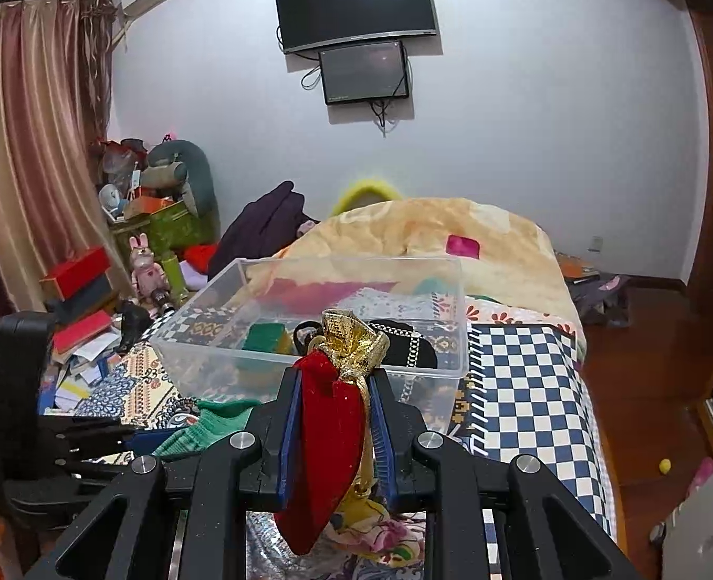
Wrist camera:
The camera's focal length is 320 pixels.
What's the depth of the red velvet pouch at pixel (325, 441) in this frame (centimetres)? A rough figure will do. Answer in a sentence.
The distance from the camera to the red velvet pouch at pixel (325, 441) is 10 cm.
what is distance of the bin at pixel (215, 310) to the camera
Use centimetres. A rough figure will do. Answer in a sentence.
Measured from the camera, the bin at pixel (215, 310) is 33 cm away.
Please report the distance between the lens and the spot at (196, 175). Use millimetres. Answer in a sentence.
The z-distance from the camera to the spot at (196, 175) is 1580 mm.
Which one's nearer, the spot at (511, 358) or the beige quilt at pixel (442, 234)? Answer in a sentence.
Measured from the camera, the closer of the spot at (511, 358) and the beige quilt at pixel (442, 234) is the spot at (511, 358).
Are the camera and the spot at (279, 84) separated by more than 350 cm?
No.
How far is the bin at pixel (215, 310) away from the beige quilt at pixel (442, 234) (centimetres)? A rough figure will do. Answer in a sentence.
Taking depth into account, the bin at pixel (215, 310) and the beige quilt at pixel (442, 234) are 61 cm apart.
